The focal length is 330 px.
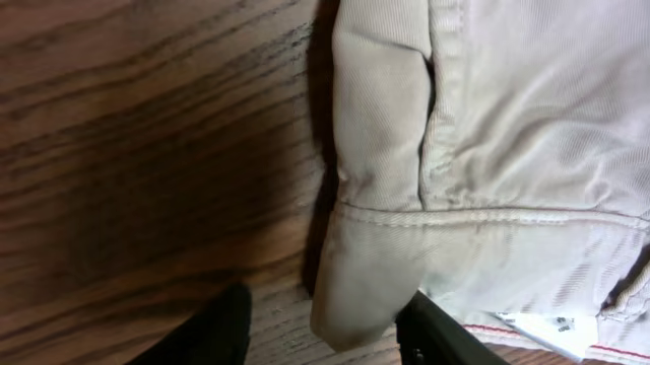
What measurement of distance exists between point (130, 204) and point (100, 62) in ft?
0.118

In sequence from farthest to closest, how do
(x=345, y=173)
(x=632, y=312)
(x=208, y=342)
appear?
(x=632, y=312) > (x=345, y=173) > (x=208, y=342)

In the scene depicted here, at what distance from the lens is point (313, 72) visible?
0.088m

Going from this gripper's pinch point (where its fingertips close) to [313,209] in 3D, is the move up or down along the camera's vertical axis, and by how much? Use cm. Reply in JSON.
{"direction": "up", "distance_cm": 2.6}

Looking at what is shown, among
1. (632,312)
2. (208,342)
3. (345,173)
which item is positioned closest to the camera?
(208,342)

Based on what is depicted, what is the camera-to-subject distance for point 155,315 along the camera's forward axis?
0.314 ft

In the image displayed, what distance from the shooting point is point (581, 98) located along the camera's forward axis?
9.9 cm

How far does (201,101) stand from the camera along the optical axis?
0.278 ft

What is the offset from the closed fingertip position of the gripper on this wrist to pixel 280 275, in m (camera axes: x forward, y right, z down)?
(0.005, -0.013, -0.006)

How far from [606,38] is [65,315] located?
0.173 metres

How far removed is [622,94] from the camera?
0.101 meters

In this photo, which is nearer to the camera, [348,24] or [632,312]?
[348,24]

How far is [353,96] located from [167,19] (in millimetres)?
49

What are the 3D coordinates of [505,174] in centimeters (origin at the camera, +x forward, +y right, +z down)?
(9.8, 5.3, -0.3)

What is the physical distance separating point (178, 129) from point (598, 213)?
0.444 ft

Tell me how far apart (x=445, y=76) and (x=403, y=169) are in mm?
27

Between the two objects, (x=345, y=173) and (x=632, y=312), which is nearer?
(x=345, y=173)

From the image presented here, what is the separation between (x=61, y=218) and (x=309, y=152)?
0.067 m

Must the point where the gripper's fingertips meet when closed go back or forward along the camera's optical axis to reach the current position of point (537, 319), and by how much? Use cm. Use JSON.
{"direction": "forward", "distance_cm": 2.3}

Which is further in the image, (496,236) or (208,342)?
(496,236)

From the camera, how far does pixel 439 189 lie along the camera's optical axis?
0.092 meters

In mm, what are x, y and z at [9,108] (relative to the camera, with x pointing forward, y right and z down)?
(77, -75, -18)

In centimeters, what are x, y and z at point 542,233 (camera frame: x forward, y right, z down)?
(10.5, 6.9, 1.6)

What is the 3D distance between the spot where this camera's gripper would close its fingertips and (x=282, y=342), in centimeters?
2.4

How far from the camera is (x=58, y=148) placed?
81mm

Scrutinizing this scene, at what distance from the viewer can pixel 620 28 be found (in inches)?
3.72

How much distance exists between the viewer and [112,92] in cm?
8.0
